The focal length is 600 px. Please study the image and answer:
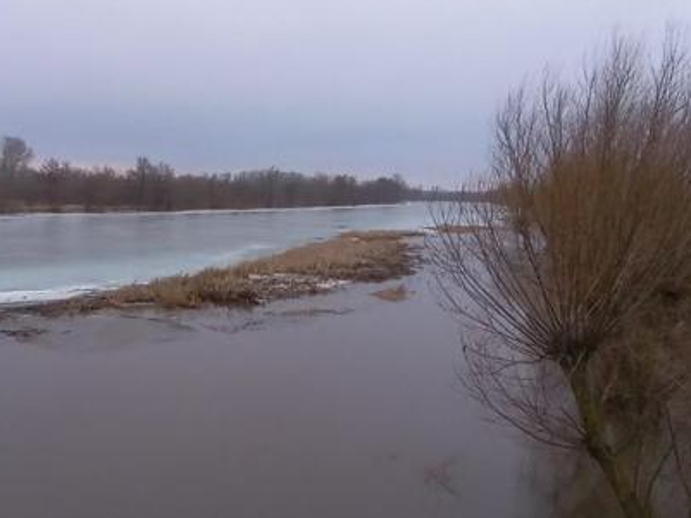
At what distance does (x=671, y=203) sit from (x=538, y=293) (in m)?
1.14

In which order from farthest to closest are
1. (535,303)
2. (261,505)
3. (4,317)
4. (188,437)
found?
(4,317) → (188,437) → (261,505) → (535,303)

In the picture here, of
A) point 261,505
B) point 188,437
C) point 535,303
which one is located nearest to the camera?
point 535,303

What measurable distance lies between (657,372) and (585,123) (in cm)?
225

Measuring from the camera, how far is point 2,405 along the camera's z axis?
28.0ft

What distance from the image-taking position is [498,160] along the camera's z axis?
5724 mm

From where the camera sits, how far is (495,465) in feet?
26.7

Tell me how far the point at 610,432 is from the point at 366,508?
2.81m

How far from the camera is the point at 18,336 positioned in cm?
1244

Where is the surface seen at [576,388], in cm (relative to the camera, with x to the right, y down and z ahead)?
(183, 105, 531)

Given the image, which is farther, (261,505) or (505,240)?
(261,505)

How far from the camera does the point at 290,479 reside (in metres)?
7.29

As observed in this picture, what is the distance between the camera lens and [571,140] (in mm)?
5315

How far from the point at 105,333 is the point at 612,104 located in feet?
38.0

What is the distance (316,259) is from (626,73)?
22602 mm

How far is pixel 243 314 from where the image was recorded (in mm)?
16583

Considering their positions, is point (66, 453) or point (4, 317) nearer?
point (66, 453)

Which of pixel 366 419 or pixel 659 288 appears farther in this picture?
pixel 366 419

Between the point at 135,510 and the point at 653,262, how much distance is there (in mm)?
5389

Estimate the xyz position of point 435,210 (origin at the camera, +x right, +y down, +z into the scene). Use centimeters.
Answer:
(98, -56, 716)

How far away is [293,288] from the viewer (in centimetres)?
2062

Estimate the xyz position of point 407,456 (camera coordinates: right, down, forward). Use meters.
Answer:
(0.75, 2.59, 8.17)

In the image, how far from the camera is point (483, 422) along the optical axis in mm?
9435
